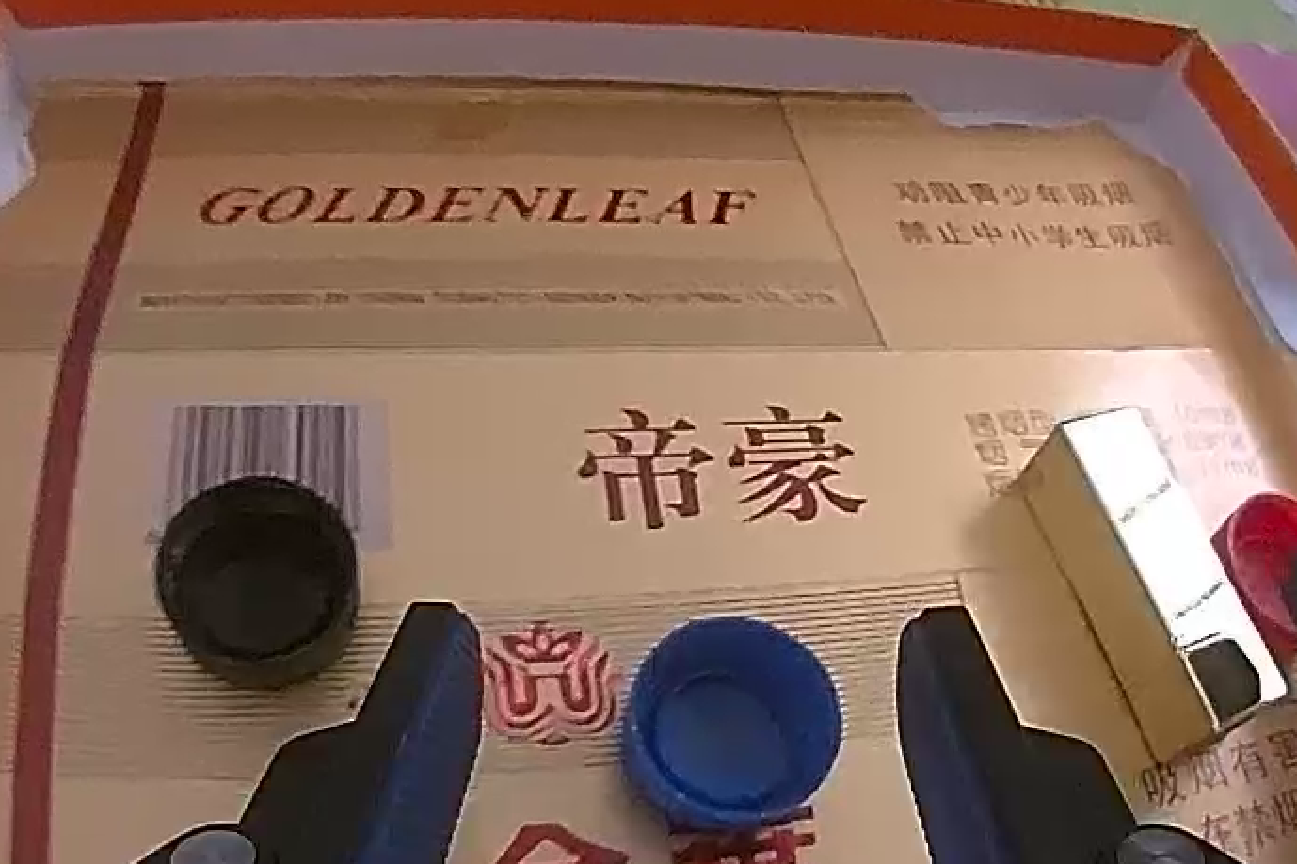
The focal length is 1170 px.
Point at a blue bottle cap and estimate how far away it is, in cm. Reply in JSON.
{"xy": [735, 721], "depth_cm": 16.2}
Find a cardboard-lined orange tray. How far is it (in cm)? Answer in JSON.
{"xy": [608, 364], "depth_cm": 20.8}
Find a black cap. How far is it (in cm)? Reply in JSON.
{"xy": [253, 560], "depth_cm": 15.9}
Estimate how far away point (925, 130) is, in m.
0.28
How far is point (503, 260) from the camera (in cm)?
22.4
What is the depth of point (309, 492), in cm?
16.6
